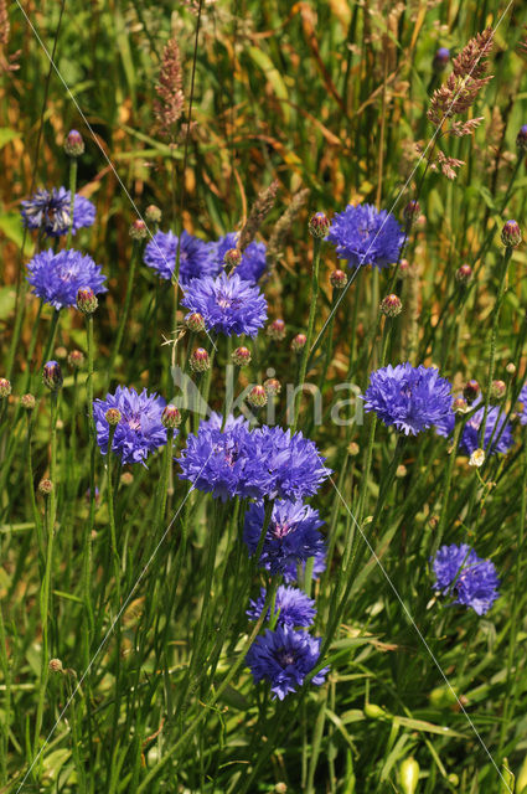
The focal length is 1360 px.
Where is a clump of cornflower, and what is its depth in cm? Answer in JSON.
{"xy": [408, 397], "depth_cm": 70.3}
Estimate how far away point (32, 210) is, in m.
0.909
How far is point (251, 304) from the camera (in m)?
0.745
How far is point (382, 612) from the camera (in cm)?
88.3
